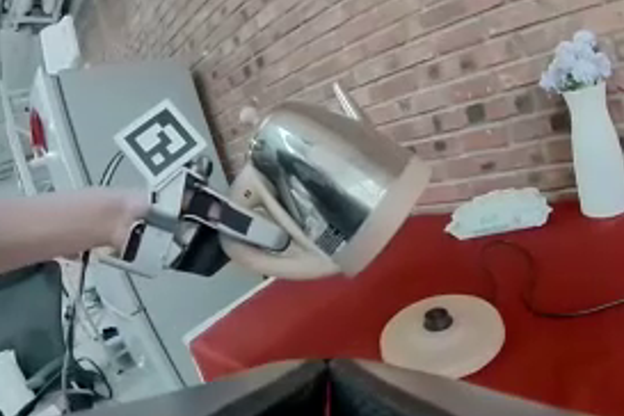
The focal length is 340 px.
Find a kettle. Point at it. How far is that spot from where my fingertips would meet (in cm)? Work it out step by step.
Where the fingertips would meet: pixel (302, 352), depth ≈ 10.7 cm
Kettle: pixel (318, 172), depth ≈ 32.5 cm
Forward = object depth - fingertip depth = 32.5 - 10.7 = 21.8 cm
Right of the fingertips ≈ 0.2 cm
Down from the fingertips ≈ -7.0 cm
Straight-line distance = sqrt(forward^2 + right^2 + down^2) = sqrt(21.8^2 + 0.2^2 + (-7.0)^2) = 22.9 cm
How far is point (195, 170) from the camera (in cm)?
31.4
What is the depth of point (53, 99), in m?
0.911
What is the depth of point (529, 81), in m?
0.645
